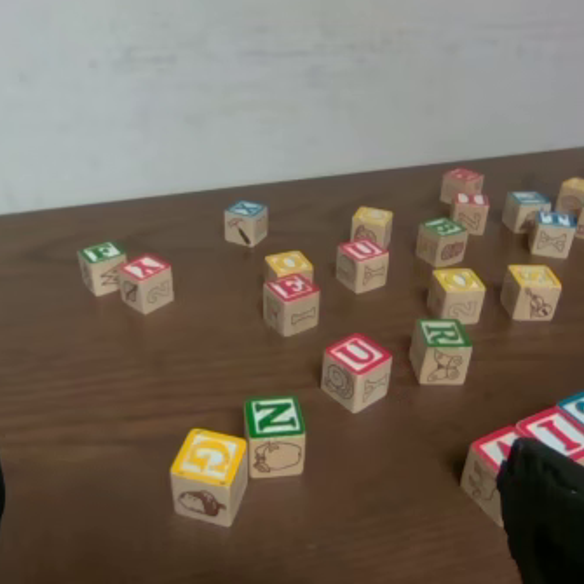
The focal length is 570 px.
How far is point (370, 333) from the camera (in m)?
0.40
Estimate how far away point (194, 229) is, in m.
0.55
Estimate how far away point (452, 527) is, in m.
0.27
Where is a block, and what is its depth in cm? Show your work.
Location: (210, 482)
Endpoints: (198, 518), (219, 435)
Size in pixels = √((219 - 198)² + (518 - 435)²) = 86 px
Actual size ≈ 4.0 cm
Depth = focal length × actual size / size in pixels = 570 × 4.0 / 86 = 26.5 cm
